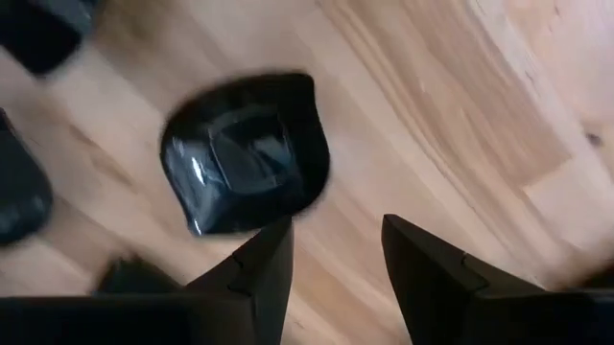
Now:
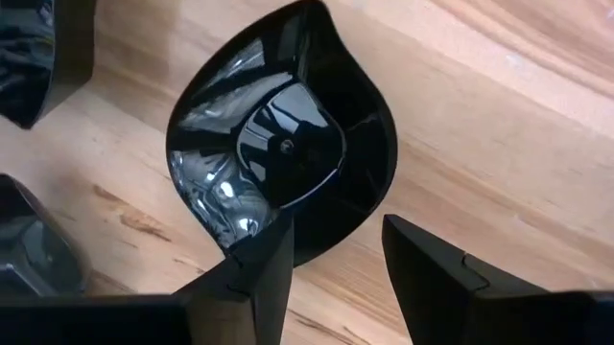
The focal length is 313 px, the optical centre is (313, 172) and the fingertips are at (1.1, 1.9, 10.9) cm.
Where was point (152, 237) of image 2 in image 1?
[115, 179]
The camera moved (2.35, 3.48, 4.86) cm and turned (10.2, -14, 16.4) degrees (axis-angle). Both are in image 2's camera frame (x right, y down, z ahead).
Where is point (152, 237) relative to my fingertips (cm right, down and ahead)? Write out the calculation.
Match in image 1: (115, 179)
Lens distortion: small
Corrected for the turn = (115, 179) rotated by (-10.2, 14, -16.4) degrees = (221, 273)
Disparity in x = 221 - 152 = 69 px
Pixels from centre = 221 - 313 = -92 px
Depth = (focal length · move right - pixels from centre · move ahead) / disparity = (313 · 2.35 - (-92) · 4.86) / 69 = (735.55 - (-447.12)) / 69 = 1182.67 / 69 = 17.1 cm
Right of the camera = (x - centre x) · depth / focal length = (152 - 313) · 17.1 / 313 = -8.8 cm
Down from the camera = (y - centre y) · depth / focal length = (237 - 172) · 17.1 / 313 = 3.6 cm
Offset = (right, down, depth) - fingertips = (-8.8, 3.6, 17.1) - (1.1, 1.9, 10.9) = (-9.9, 1.7, 6.2) cm
Between the fingers? no
